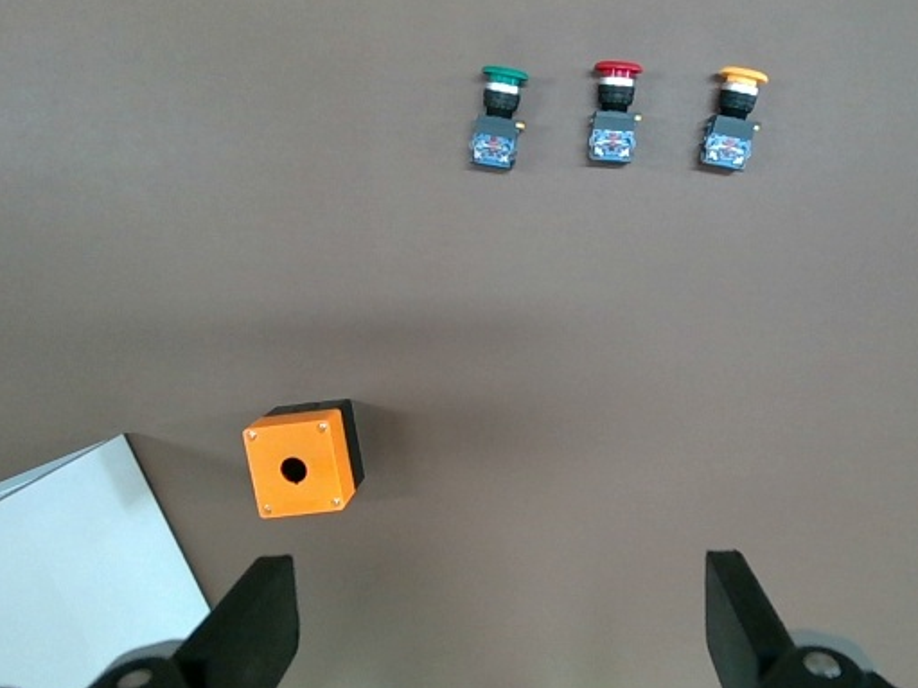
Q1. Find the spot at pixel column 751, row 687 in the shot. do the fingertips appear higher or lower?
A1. Higher.

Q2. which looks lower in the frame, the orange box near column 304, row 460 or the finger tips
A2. The finger tips.

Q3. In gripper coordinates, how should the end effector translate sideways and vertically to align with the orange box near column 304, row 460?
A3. Left 0.181 m / down 0.106 m.

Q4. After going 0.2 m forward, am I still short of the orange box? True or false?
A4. True.

